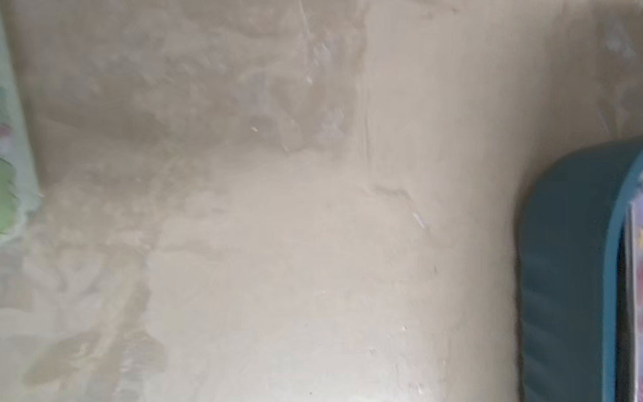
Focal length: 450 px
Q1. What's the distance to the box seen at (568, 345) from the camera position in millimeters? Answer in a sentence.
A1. From the look of it, the box seen at (568, 345) is 178 mm from the camera.

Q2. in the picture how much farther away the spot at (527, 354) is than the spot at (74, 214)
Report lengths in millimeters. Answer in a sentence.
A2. In this image, the spot at (527, 354) is behind the spot at (74, 214) by roughly 37 mm.

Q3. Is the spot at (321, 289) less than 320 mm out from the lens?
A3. Yes.

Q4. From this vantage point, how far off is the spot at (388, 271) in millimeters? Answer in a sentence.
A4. The spot at (388, 271) lies at roughly 199 mm from the camera.

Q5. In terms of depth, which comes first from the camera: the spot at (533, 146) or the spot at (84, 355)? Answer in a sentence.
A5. Between the spot at (533, 146) and the spot at (84, 355), the lens is nearest to the spot at (84, 355).

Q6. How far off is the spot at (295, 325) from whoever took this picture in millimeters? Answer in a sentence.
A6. From the look of it, the spot at (295, 325) is 191 mm from the camera.

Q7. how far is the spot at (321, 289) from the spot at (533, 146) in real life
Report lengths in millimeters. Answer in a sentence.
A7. A straight line from the spot at (533, 146) to the spot at (321, 289) would be 121 mm long.

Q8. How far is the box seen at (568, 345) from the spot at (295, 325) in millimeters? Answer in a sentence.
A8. The spot at (295, 325) lies at a distance from the box seen at (568, 345) of about 118 mm.

